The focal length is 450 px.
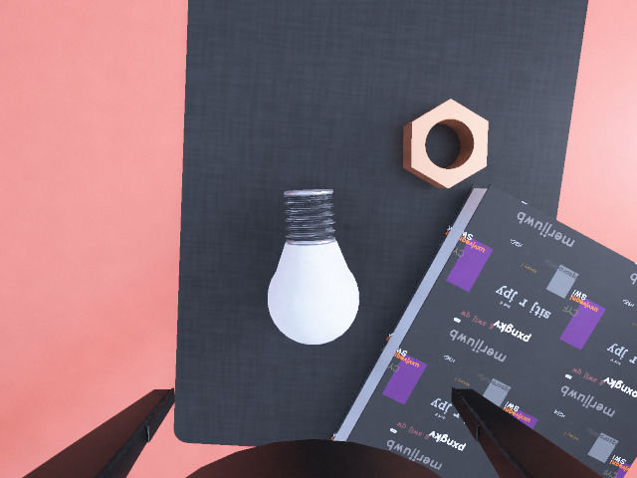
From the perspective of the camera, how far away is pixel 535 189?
0.252 m

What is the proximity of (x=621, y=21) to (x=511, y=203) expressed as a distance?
11.9cm

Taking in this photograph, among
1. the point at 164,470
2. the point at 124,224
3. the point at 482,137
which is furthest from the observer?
the point at 164,470

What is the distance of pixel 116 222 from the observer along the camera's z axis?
24.9 cm

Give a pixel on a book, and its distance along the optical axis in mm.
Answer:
[508, 343], 238 mm

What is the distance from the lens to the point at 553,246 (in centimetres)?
23.1

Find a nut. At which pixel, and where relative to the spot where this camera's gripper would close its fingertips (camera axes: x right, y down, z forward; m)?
(469, 142), offset (0.080, -0.105, 0.074)

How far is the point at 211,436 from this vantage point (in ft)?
0.875

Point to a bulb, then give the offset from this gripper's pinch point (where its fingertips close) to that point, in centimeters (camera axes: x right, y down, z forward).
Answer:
(312, 274), offset (-0.1, -3.9, 5.3)

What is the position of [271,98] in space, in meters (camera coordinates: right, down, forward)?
(-0.025, -0.076, 0.241)

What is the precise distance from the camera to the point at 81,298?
0.254 metres

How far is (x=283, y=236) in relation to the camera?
252 mm

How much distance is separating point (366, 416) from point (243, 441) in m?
0.080

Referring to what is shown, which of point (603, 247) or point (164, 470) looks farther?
point (164, 470)

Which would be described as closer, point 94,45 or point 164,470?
point 94,45

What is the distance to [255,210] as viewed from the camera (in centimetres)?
24.9

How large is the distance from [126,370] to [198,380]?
0.042m

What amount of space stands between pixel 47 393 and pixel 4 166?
131 millimetres

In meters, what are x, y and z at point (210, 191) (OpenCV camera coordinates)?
(-0.059, -0.026, 0.247)

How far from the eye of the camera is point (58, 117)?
240mm
